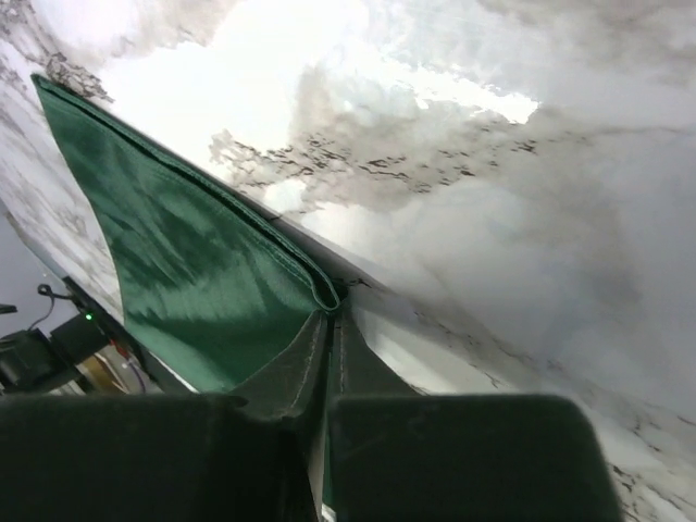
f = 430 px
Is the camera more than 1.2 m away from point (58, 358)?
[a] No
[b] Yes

[a] No

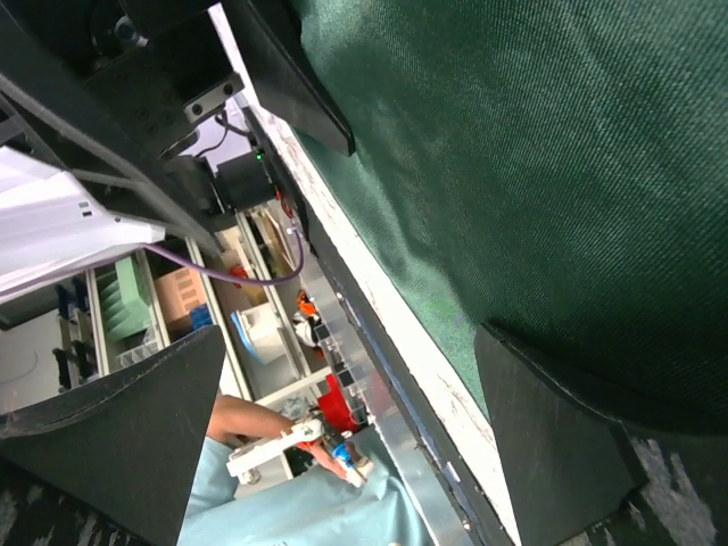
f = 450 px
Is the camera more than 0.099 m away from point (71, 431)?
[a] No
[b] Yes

[a] No

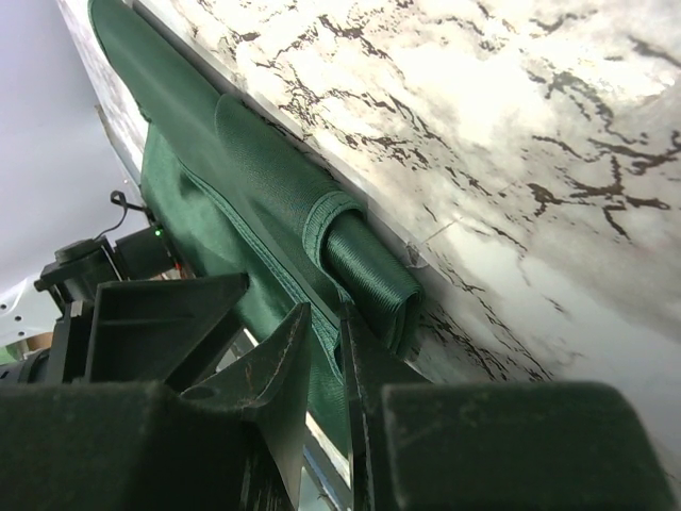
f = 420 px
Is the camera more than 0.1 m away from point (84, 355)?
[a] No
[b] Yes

[b] Yes

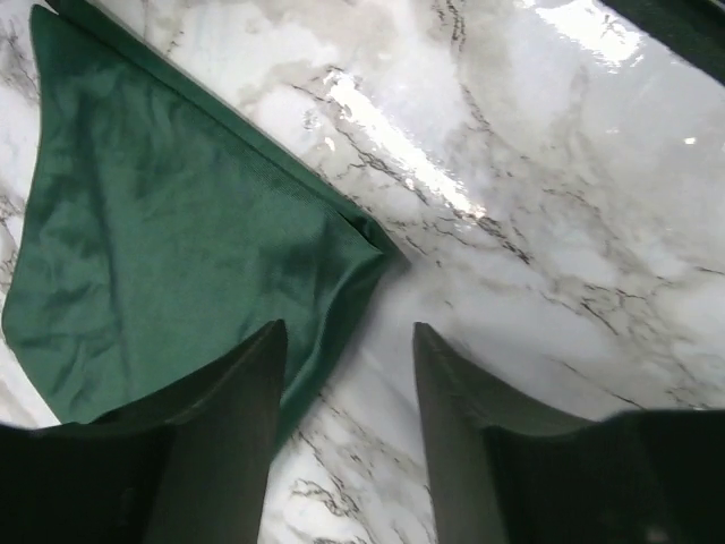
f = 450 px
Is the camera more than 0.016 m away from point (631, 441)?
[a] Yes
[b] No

[a] Yes

